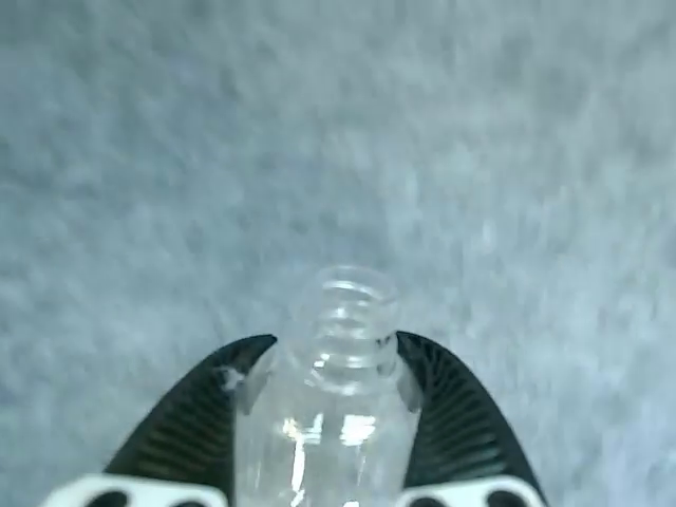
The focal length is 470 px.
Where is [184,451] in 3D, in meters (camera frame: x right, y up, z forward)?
(-0.029, -0.034, 0.083)

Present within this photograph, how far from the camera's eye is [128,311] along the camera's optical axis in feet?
0.434

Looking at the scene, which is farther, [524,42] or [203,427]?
[524,42]

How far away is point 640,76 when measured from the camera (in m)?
0.119

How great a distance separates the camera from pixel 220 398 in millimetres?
96

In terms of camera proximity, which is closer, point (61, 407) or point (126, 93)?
point (126, 93)

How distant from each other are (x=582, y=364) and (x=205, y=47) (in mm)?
135

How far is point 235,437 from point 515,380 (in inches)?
3.48

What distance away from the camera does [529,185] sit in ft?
0.414

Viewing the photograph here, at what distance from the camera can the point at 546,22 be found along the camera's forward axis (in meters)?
0.115

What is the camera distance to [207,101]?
11.8 centimetres

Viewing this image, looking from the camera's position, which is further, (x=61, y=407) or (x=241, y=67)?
(x=61, y=407)

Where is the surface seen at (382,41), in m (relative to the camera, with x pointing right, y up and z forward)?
(0.008, 0.051, 0.115)

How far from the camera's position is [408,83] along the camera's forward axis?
0.118 m

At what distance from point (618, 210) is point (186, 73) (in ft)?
0.384

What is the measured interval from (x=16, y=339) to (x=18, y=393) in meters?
0.018

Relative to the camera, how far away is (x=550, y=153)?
0.124m
